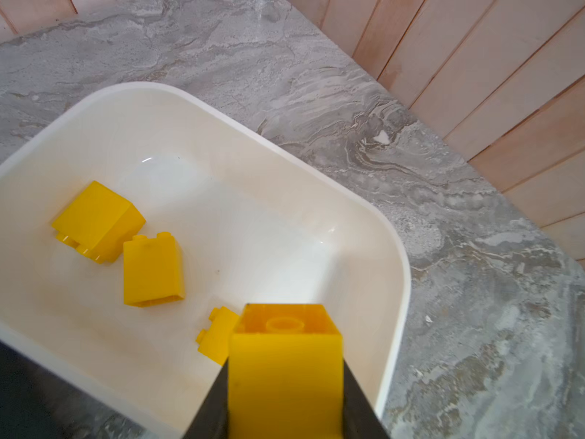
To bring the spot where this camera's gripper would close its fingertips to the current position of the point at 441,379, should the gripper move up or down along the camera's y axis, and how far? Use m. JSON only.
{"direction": "down", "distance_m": 0.077}

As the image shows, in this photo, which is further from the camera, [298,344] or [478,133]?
[478,133]

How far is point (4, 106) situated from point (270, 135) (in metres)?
0.236

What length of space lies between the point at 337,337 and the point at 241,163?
16.1 cm

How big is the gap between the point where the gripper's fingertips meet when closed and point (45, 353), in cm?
10.9

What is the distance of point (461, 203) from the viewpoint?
11.74 inches

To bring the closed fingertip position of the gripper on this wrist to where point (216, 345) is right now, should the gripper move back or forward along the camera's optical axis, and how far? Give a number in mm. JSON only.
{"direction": "forward", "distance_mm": 73}

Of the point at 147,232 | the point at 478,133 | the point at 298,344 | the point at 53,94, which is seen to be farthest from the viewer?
the point at 478,133

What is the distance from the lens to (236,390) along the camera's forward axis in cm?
6.5

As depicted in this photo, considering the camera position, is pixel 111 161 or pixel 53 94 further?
pixel 53 94

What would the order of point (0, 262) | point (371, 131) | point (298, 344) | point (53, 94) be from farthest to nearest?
point (371, 131), point (53, 94), point (0, 262), point (298, 344)

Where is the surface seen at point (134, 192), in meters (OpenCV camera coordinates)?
(-0.133, -0.021, 0.201)

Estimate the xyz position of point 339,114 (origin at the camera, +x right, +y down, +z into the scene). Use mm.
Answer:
(55, -117, 302)

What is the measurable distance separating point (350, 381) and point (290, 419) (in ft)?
0.070

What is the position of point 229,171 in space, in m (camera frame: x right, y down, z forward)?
(-0.056, -0.039, 0.216)

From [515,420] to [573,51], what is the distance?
34.4 cm

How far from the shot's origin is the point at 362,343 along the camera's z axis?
166mm

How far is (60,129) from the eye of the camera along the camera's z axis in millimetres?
147

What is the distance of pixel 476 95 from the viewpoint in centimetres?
34.4

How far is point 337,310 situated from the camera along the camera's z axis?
205 mm

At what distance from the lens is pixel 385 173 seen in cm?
28.6

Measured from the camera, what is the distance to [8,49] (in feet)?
0.747

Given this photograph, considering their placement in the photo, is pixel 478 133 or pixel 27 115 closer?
pixel 27 115

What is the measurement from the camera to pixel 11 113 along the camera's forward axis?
20.7 cm

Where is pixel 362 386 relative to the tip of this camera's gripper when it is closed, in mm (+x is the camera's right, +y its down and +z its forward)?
(46, 40, 53)

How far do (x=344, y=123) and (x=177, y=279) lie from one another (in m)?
0.242
